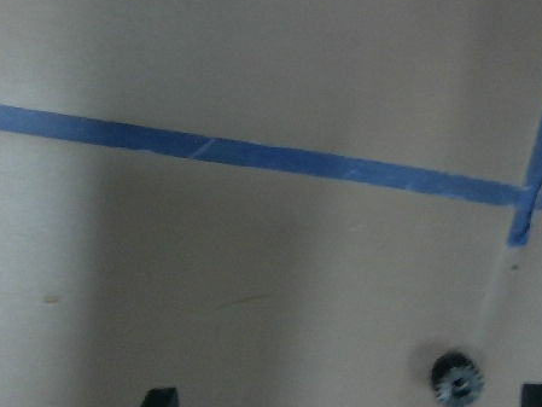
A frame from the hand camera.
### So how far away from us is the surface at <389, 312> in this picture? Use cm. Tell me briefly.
Depth: 24.4cm.

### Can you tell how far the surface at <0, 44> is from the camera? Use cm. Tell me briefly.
Depth: 21.6cm.

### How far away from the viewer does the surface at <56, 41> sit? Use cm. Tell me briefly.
About 21.6cm.

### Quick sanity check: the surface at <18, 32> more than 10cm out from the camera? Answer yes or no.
Yes

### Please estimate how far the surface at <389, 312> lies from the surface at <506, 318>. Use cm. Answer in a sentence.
My estimate is 5.3cm.

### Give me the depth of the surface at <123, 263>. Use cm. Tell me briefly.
Approximately 23.8cm.

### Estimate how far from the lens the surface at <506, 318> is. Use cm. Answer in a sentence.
Its depth is about 24.6cm.

